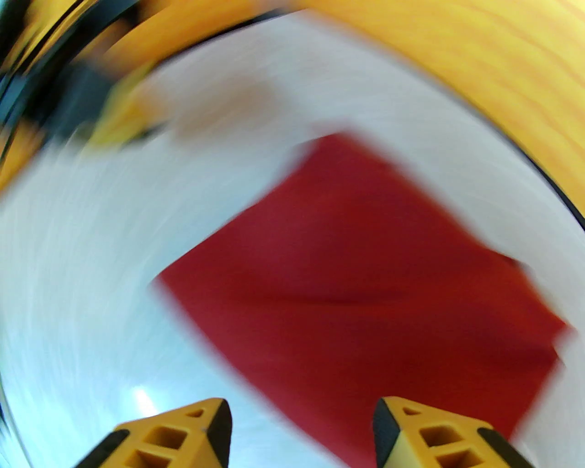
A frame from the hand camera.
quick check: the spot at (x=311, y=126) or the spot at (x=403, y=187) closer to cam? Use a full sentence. In this photo, of the spot at (x=311, y=126) and the spot at (x=403, y=187), the one closer to the camera is the spot at (x=403, y=187).
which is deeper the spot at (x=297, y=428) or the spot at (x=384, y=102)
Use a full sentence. Between the spot at (x=297, y=428) and the spot at (x=384, y=102), the greater distance from the camera belongs to the spot at (x=384, y=102).
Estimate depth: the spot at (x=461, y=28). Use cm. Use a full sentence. The spot at (x=461, y=28) lies at roughly 23.2 centimeters from the camera.
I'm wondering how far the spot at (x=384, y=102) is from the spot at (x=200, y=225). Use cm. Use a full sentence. The straight-line distance between the spot at (x=200, y=225) and the spot at (x=384, y=102) is 25.7 centimeters.
